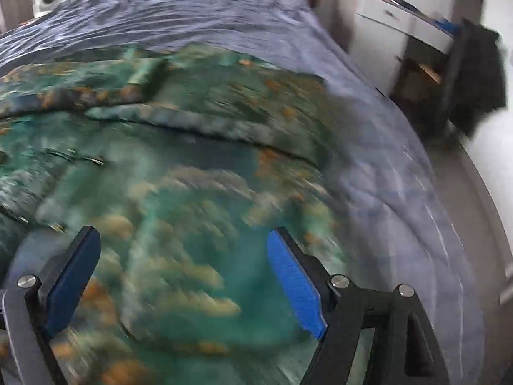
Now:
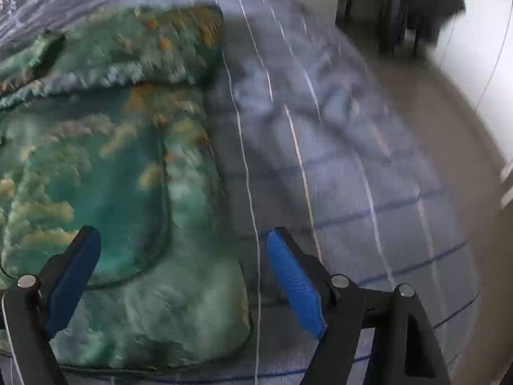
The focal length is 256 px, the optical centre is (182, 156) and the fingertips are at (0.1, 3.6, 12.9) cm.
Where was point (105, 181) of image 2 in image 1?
[255, 252]
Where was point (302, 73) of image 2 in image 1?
[394, 172]
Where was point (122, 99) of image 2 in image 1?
[250, 160]
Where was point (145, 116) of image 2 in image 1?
[281, 188]
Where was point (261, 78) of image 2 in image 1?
[364, 170]
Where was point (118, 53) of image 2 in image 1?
[245, 108]
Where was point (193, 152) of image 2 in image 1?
[331, 237]
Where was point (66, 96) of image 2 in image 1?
[179, 132]
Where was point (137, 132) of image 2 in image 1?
[281, 206]
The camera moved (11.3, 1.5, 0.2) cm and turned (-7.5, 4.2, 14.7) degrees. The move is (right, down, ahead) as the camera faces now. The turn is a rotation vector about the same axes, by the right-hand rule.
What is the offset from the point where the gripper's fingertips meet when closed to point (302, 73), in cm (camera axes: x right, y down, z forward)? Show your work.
Match in image 1: (394, 172)
Lens distortion: too large to triangulate
Estimated depth ≈ 27.5 cm
Right of the camera ≈ 14.6 cm
Down from the camera ≈ -10.2 cm
From the fingertips = (right, down, depth) - fingertips = (14.6, -10.2, 27.5) - (0.1, 3.6, 12.9) = (14.5, -13.8, 14.6) cm
If I closed now, would that point be between the fingertips? no
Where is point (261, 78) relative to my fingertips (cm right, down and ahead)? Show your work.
Match in image 1: (364, 170)
Lens distortion: too large to triangulate
Estimated depth ≈ 27.9 cm
Right of the camera ≈ 9.2 cm
Down from the camera ≈ -9.1 cm
From the fingertips = (right, down, depth) - fingertips = (9.2, -9.1, 27.9) - (0.1, 3.6, 12.9) = (9.1, -12.7, 15.0) cm
If I closed now, would that point be between the fingertips? no
